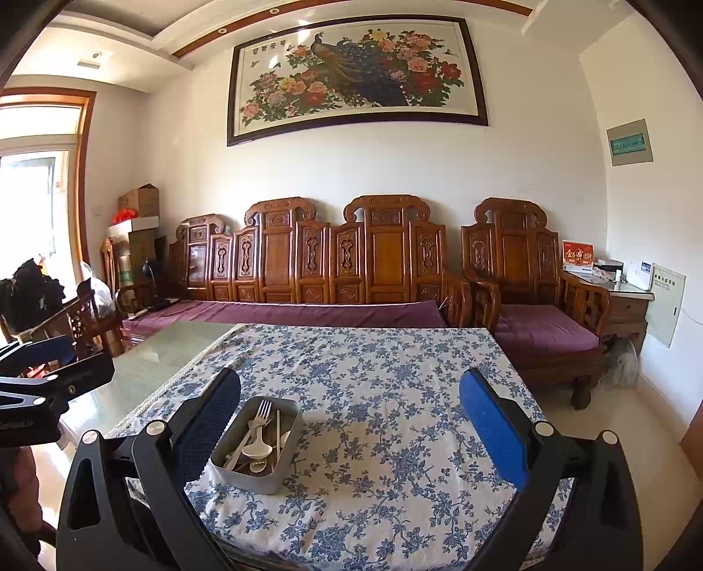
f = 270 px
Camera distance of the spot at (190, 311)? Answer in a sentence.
Seen from the camera, the spot at (190, 311) lies at a depth of 157.1cm.

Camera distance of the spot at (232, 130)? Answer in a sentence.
Seen from the camera, the spot at (232, 130) lies at a depth of 159.7cm.

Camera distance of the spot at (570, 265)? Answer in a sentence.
Seen from the camera, the spot at (570, 265) lies at a depth of 133.5cm.

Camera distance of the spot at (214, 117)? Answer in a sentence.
Seen from the camera, the spot at (214, 117) lies at a depth of 159.6cm.

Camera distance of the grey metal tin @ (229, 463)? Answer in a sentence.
Seen from the camera, the grey metal tin @ (229, 463) lies at a depth of 37.7cm.

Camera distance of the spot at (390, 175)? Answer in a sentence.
Seen from the camera, the spot at (390, 175) lies at a depth of 154.1cm.

